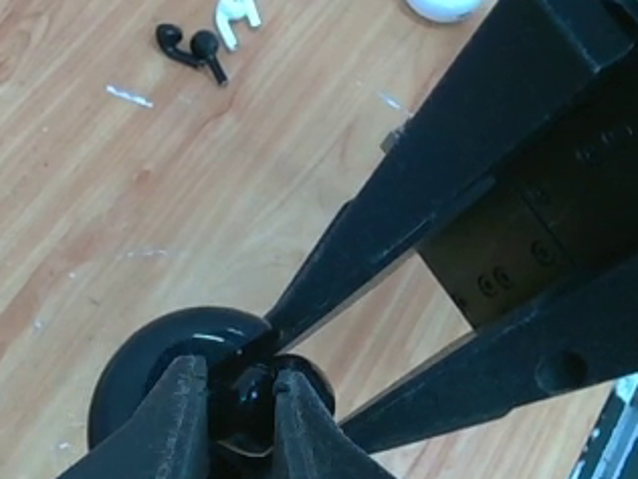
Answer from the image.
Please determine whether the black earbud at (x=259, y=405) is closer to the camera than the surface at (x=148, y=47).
yes

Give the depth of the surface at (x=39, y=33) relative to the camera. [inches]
16.7 inches

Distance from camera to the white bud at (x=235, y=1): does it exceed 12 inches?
yes

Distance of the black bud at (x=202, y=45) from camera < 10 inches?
no

